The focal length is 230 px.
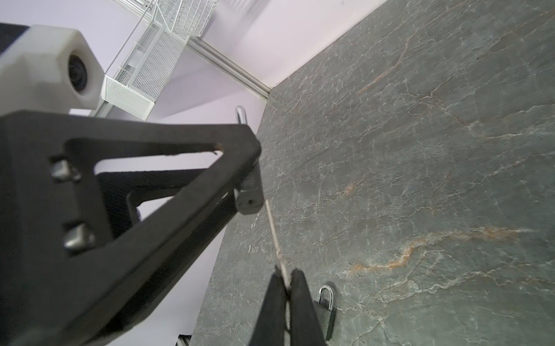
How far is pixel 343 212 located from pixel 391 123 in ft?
0.44

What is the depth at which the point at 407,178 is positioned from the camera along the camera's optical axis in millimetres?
269

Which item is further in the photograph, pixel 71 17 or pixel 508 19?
pixel 71 17

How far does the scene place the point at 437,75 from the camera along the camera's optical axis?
278 millimetres

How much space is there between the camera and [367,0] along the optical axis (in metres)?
0.46

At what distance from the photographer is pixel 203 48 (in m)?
0.72

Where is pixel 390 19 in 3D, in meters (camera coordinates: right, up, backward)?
(0.205, 0.260, -0.392)

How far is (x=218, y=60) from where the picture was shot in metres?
0.75

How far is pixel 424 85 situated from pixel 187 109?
0.62 m

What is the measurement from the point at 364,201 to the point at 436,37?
9.22 inches

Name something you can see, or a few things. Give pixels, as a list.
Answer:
- slim silver key (275,237)

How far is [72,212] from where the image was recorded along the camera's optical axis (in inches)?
2.70

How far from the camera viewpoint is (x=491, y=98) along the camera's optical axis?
0.723 ft

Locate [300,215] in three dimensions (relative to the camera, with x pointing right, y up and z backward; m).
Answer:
(0.042, -0.066, -0.408)

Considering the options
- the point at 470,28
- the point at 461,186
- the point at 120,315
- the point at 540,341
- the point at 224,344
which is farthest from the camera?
the point at 224,344

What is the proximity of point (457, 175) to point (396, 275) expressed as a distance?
0.371ft

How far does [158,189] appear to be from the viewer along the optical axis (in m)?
0.12

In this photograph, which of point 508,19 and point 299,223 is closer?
point 508,19
